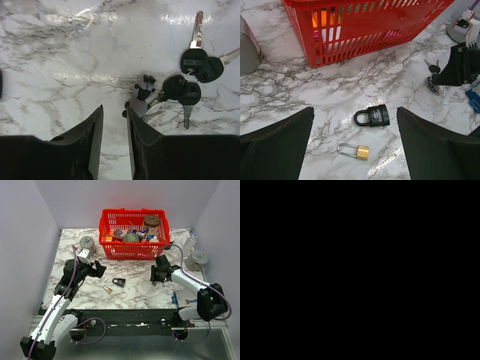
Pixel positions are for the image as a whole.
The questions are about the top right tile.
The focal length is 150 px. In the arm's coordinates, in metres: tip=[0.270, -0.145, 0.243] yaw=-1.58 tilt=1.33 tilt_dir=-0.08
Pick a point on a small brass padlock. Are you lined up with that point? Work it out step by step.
Small brass padlock: pixel (354, 151)
Spot straight below the gripper: (333, 140)
Offset right in the picture ≈ 0.050 m
Offset up in the picture ≈ -0.025 m
Picture right, in the arm's axes = (cos(yaw), sin(yaw)) = (cos(-1.58), sin(-1.58)) = (-0.009, -1.000)
Picture up, in the arm's axes = (-sin(yaw), cos(yaw)) = (1.000, -0.009)
Move = offset right × picture right + offset up × picture up = 0.050 × (-0.009, -1.000) + (-0.025) × (1.000, -0.009) = (-0.025, -0.050) m
Goal = tip + move = (0.270, -0.145) + (-0.025, -0.050) = (0.245, -0.195) m
Length of the move = √((-0.025)² + (-0.050)²) = 0.056 m
Lined up (within 0.02 m)? 0.056 ≥ 0.02, so no
